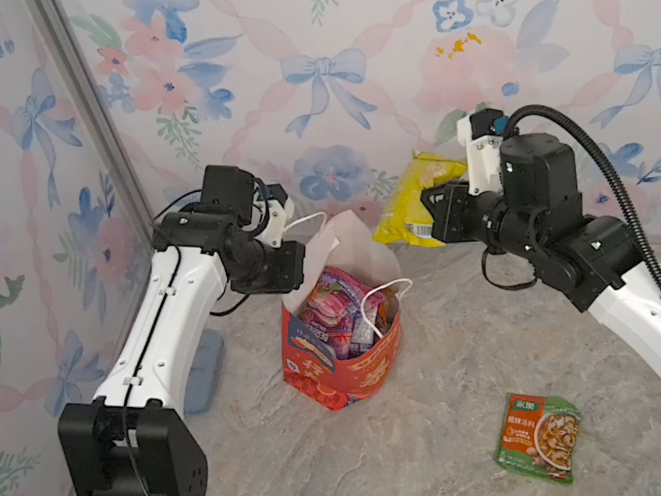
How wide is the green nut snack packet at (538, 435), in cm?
12.4
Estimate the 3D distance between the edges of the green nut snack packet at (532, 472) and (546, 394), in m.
0.13
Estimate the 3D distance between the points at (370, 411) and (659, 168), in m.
0.73
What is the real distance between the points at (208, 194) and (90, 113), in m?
0.49
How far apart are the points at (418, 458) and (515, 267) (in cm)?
46.5
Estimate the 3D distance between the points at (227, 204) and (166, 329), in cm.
19.5
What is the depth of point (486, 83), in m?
1.01
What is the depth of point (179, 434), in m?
0.48
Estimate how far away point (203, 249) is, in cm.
58.4
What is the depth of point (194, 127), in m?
1.06
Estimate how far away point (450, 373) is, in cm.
102.7
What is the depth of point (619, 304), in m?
0.51
